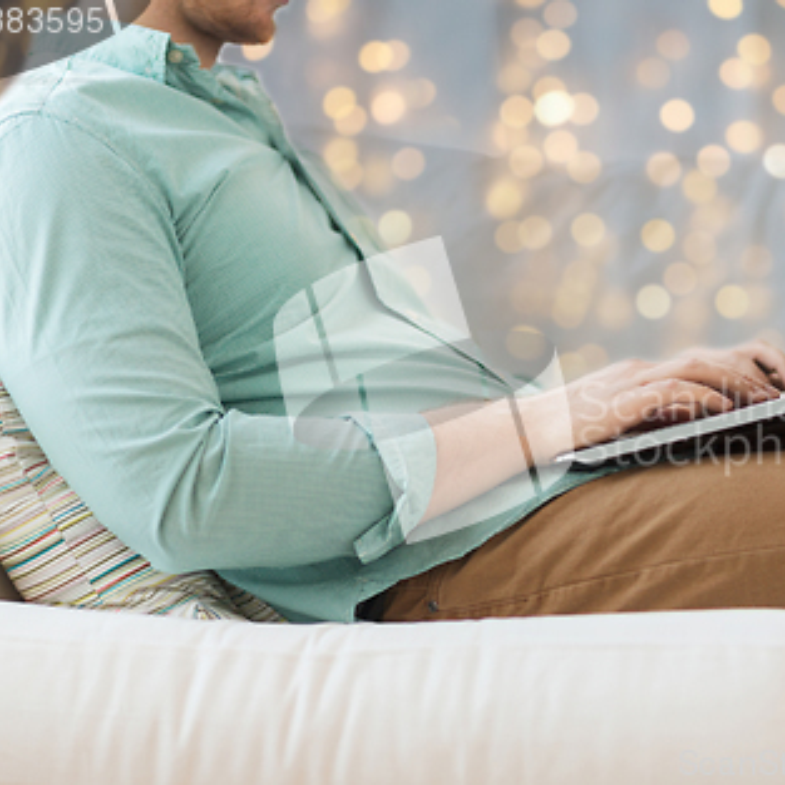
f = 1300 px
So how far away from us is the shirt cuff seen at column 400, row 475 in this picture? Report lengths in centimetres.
82.3 centimetres.

